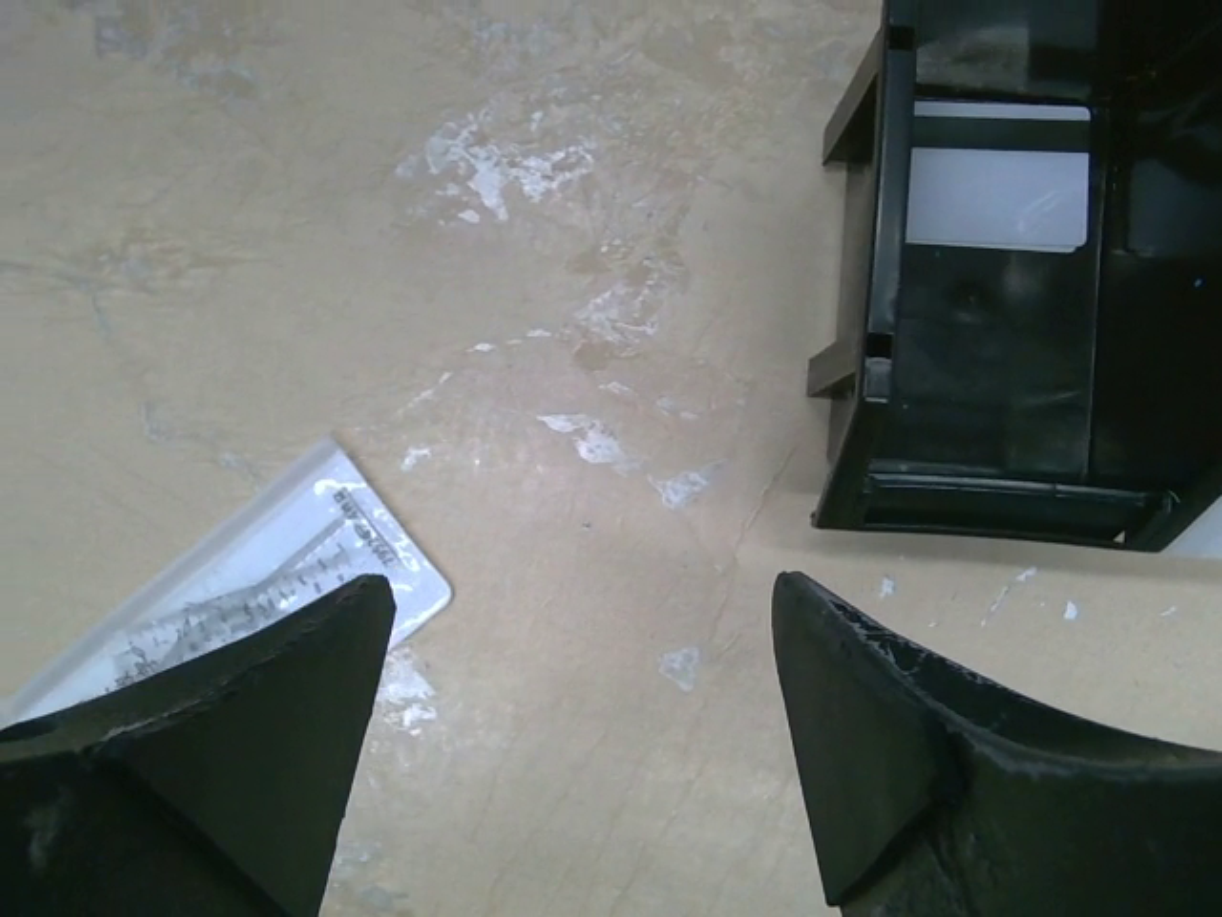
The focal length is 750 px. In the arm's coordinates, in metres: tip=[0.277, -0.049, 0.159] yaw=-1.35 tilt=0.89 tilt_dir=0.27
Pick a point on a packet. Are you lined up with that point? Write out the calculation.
Packet: pixel (249, 574)
Spot straight below the gripper: (615, 548)
Error right in the image ≈ -0.145 m
Error up in the image ≈ -0.011 m
Image right, in the arm's axes = (cos(yaw), sin(yaw)) = (cos(-1.35), sin(-1.35)) = (0.219, -0.976)
Image up, in the arm's axes = (-sin(yaw), cos(yaw)) = (0.976, 0.219)
Move = error right · image right + error up · image up = -0.145 · (0.219, -0.976) + (-0.011) · (0.976, 0.219) = (-0.042, 0.139) m
Target = tip + move = (0.277, -0.049) + (-0.042, 0.139) = (0.235, 0.090) m
Distance to move = √((-0.042)² + 0.139²) = 0.145 m
Lined up (within 0.02 m)? 0.145 ≥ 0.02, so no
